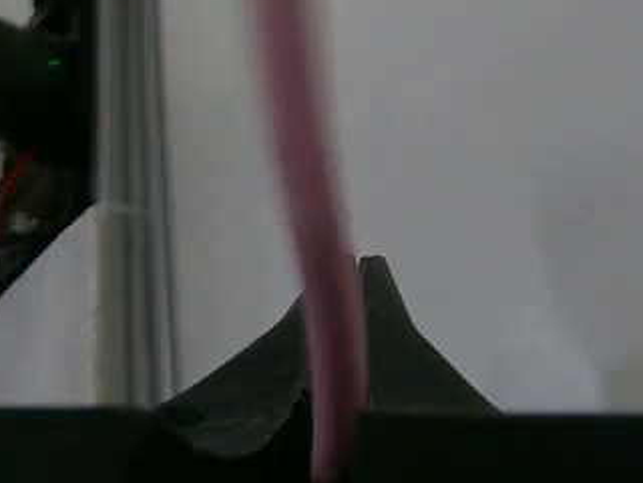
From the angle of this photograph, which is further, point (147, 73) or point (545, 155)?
point (147, 73)

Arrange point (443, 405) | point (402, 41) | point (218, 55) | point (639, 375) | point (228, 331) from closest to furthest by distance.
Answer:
point (443, 405)
point (639, 375)
point (402, 41)
point (228, 331)
point (218, 55)

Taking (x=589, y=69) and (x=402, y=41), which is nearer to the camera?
(x=589, y=69)

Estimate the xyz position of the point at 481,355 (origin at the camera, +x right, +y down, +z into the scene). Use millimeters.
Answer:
(36, 25, 179)

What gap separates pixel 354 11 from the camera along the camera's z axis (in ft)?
0.833

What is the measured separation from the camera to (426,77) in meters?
0.218

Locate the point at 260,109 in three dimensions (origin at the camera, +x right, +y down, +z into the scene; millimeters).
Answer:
(-21, -47, 280)

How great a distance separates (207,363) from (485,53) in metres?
0.130

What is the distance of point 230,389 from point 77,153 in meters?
0.326

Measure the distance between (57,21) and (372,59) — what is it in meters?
0.285

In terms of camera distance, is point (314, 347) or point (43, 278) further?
point (43, 278)

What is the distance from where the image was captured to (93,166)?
1.213 ft

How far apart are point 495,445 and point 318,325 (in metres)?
0.074

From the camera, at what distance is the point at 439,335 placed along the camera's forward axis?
190 millimetres

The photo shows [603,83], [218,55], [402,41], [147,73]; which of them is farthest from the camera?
[147,73]

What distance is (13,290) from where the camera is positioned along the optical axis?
0.393 m

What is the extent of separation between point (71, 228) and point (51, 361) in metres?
0.060

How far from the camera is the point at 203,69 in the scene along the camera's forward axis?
1.054 ft

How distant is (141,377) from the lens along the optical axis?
28.8 cm

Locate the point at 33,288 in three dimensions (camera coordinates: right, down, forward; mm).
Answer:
(-131, 21, 376)

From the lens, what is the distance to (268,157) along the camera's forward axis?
10.52 inches

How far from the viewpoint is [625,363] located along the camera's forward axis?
151 mm

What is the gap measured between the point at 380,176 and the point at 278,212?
0.147ft
